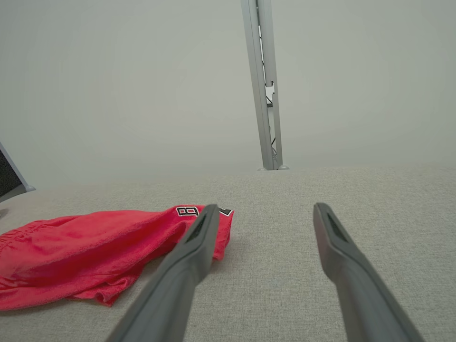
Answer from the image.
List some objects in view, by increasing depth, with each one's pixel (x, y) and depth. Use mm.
1. metal profile post: [250, 15], 581 mm
2. metal profile post: [267, 27], 594 mm

